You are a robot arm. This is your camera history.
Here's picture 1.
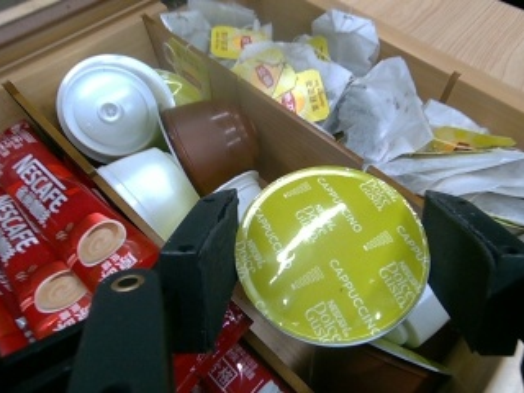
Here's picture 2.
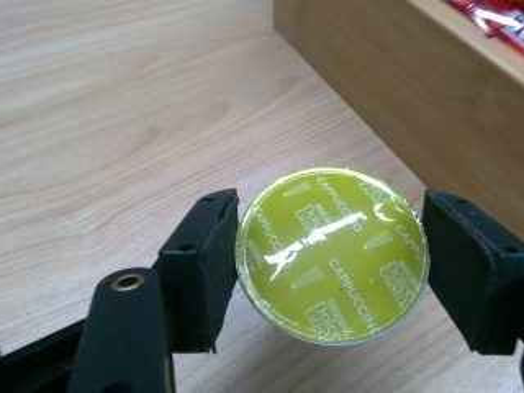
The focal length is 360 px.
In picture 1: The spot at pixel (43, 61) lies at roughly 16.7 cm from the camera.
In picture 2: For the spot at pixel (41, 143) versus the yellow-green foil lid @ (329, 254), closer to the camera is the yellow-green foil lid @ (329, 254).
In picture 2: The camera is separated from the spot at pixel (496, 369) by 13.2 cm.
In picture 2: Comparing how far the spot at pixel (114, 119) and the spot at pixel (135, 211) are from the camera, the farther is the spot at pixel (114, 119).
